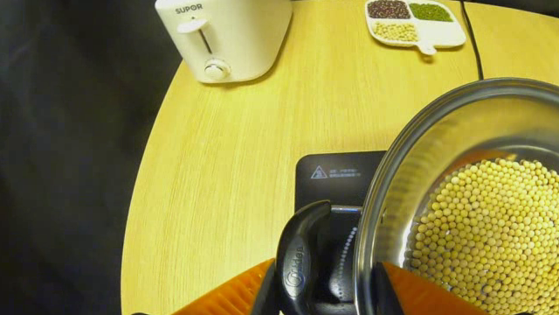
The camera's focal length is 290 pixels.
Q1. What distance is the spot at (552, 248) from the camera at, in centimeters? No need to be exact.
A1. 13 centimeters

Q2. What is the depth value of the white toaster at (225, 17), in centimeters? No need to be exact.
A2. 27 centimeters

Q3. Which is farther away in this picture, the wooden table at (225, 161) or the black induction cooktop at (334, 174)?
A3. the wooden table

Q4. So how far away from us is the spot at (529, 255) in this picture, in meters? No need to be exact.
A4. 0.13 meters

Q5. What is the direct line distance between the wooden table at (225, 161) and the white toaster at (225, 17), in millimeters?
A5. 182 millimeters

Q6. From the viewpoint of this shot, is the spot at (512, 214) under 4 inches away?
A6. no

